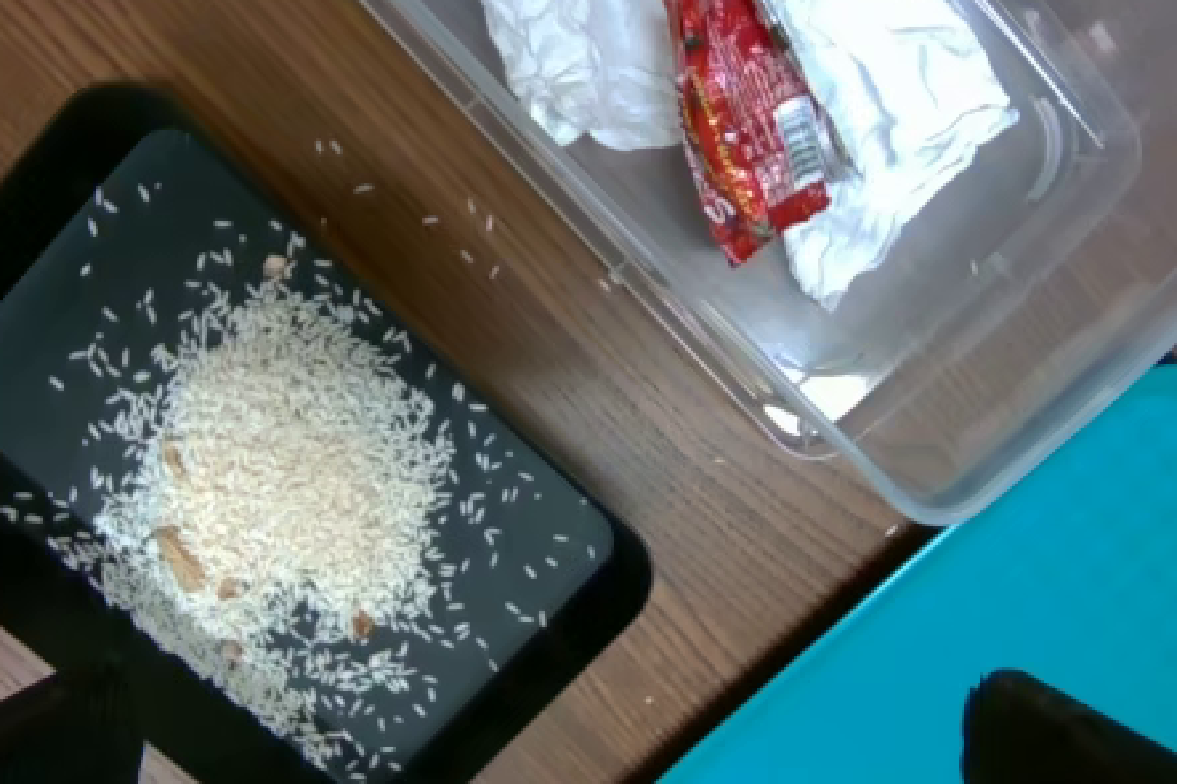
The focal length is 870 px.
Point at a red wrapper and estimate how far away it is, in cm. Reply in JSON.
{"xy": [758, 147], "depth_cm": 31.8}
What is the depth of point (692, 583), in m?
0.373
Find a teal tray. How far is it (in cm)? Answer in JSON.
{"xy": [1173, 578], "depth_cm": 38.3}
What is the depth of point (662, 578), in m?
0.372
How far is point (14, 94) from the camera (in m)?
0.328
